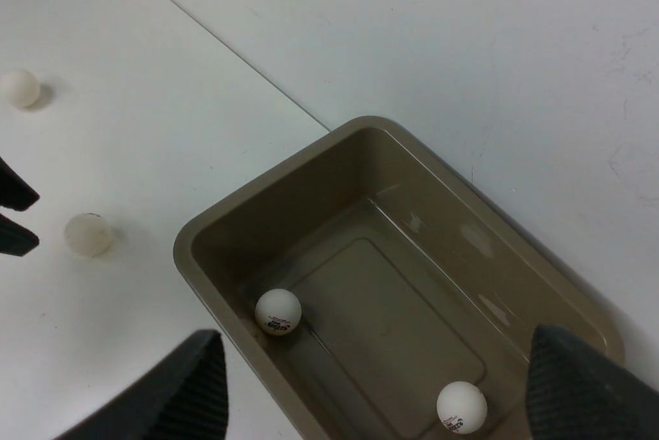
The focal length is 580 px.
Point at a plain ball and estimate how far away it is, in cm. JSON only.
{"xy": [19, 86], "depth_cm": 64.1}
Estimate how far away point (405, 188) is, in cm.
55.1
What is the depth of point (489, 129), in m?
0.454
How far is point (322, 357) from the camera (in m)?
0.519
